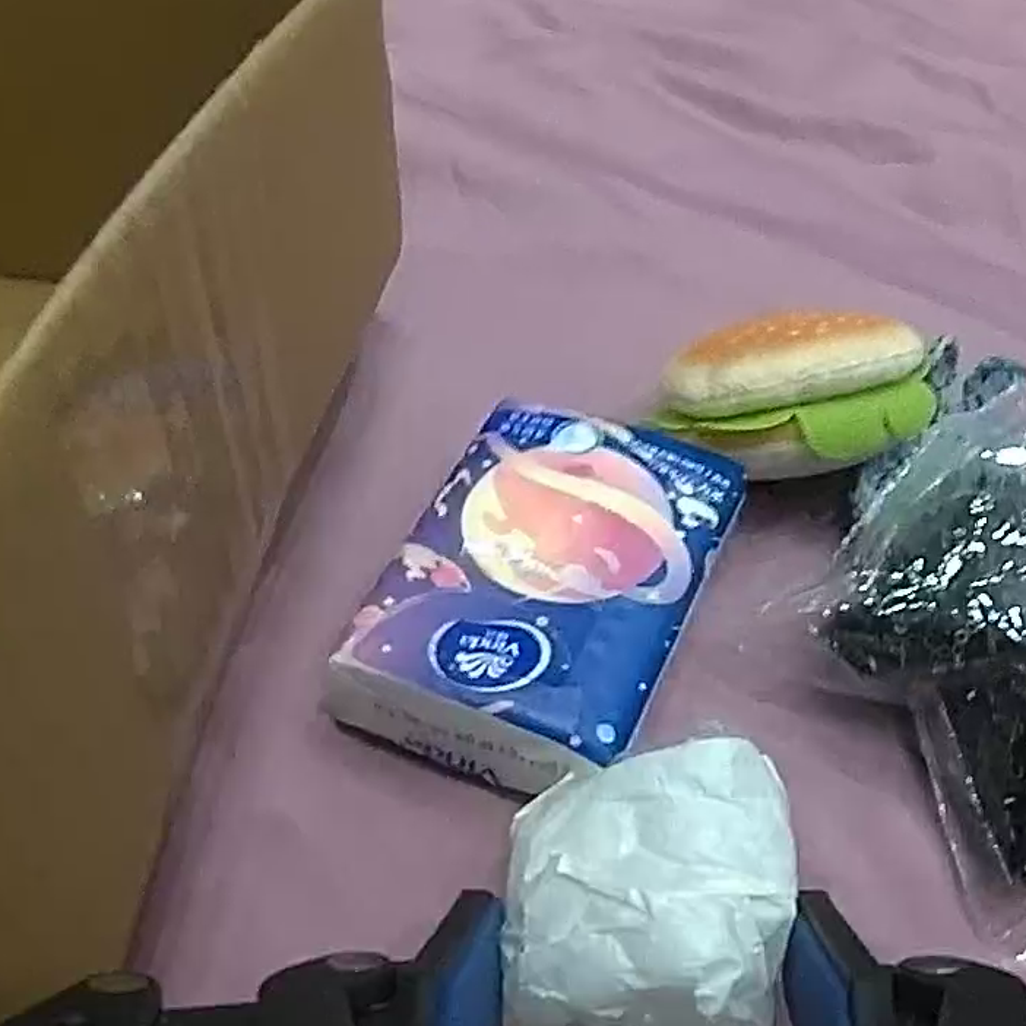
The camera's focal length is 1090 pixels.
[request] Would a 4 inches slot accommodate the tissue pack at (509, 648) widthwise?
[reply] yes
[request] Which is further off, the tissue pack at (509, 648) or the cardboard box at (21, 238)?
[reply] cardboard box
